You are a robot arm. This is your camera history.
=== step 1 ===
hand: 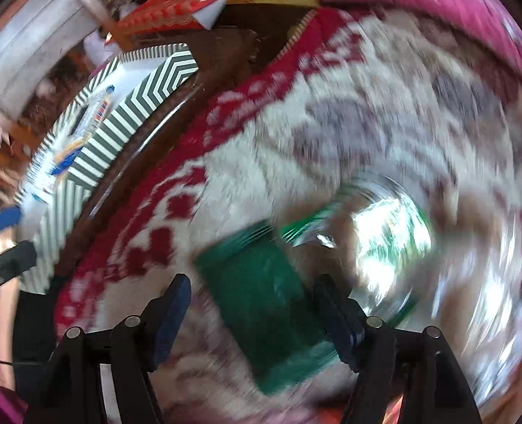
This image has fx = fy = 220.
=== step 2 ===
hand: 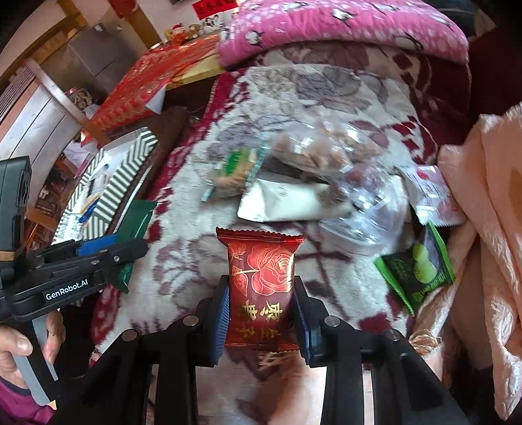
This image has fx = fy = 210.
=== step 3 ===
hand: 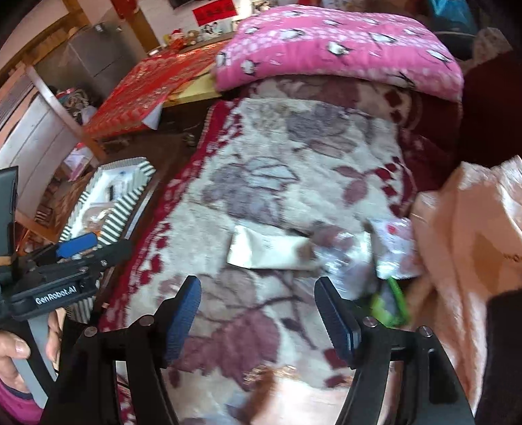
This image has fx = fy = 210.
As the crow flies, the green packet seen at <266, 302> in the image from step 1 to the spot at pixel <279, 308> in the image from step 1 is 8 millimetres.
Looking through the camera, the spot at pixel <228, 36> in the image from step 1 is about 232 millimetres away.
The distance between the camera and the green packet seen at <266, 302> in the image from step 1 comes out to 112 millimetres.
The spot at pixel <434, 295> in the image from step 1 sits 96 millimetres from the camera.
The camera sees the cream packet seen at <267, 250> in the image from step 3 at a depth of 221 millimetres.
